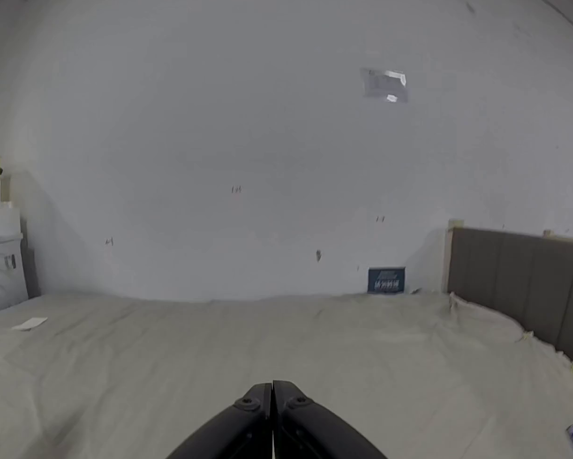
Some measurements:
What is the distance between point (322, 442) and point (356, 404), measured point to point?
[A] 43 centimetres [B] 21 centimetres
A
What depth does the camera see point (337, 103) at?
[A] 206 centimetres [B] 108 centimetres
B
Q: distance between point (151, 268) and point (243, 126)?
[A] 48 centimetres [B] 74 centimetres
B
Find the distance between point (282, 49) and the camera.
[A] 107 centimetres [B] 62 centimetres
A
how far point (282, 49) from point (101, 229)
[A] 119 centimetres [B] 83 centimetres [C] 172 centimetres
A
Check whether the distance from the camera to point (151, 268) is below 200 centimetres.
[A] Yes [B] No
A
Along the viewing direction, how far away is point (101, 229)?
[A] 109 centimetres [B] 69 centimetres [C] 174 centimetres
A
